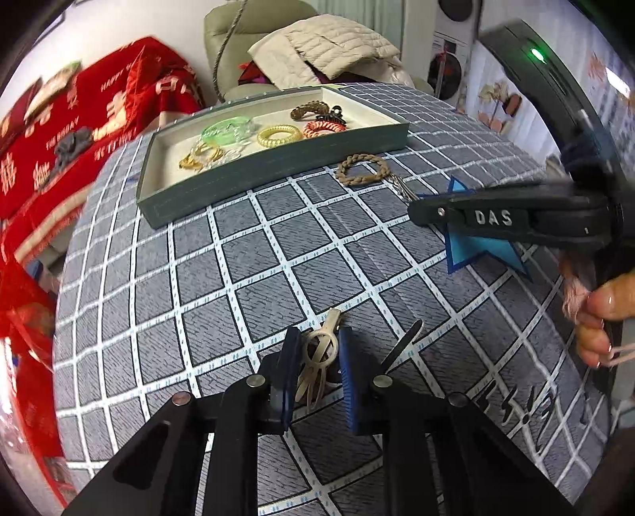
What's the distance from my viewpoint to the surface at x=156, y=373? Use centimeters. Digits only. 11.5
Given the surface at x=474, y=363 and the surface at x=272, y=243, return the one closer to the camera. surface at x=474, y=363
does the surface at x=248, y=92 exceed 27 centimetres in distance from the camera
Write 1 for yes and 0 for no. 1
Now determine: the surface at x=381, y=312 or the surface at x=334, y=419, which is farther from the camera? surface at x=381, y=312
